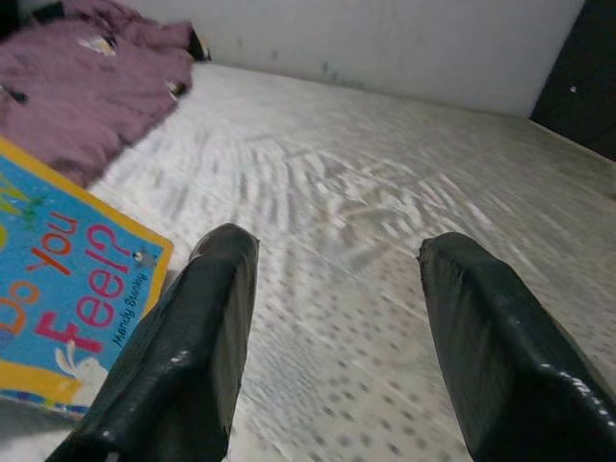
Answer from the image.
Using depth, how far is the spot at (270, 228) from the spot at (95, 30)? Answer: 1018 millimetres.
What's the camera's distance to the spot at (270, 228)? Answer: 501 millimetres.
Compared with the spot at (595, 334), is the spot at (323, 180) closer to the camera? (yes/no) Answer: No.
How far does the spot at (132, 265) lie from the point of view of this shot? Answer: 332 millimetres.
Distance, the spot at (132, 265) to the spot at (595, 334)? Answer: 488 millimetres.
